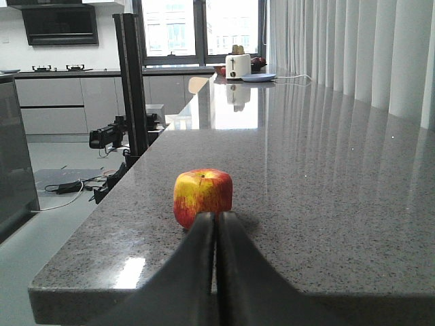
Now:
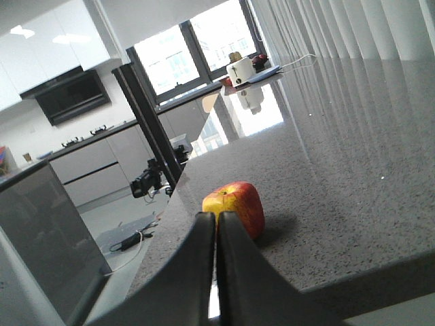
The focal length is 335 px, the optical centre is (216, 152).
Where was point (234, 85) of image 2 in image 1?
[227, 76]
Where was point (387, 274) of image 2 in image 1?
[330, 301]
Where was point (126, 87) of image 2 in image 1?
[122, 37]
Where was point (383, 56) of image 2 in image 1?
[374, 103]
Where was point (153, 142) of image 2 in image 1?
[129, 100]
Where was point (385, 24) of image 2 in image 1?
[388, 75]
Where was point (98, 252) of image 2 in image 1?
[32, 187]
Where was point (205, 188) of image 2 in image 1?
[175, 164]
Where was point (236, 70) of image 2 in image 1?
[235, 63]
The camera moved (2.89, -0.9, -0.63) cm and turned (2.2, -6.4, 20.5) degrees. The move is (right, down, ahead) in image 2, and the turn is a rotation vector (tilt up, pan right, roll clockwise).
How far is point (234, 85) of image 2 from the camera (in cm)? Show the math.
In image 1: (227, 76)
Lens distortion: small
Without the rotation = (227, 76) rotated by (-2.2, 6.4, -20.5) degrees = (239, 83)
Parallax in x = 239 − 234 = 5 px, too small to triangulate
Depth ≈ 235.3 cm
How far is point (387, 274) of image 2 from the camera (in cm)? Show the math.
In image 1: (330, 301)
Lens distortion: small
Without the rotation = (330, 301) rotated by (-2.2, 6.4, -20.5) degrees = (427, 265)
Parallax in x = 427 − 387 = 40 px
Pixels from centre = 427 − 216 = 211 px
Depth = (focal length × move right − pixels from centre × move ahead) ÷ parallax = (335 × 2.89 − 211 × (-0.63)) ÷ 40 = (968.15 − (-132.93)) ÷ 40 = 1101.08 ÷ 40 = 27.5 cm
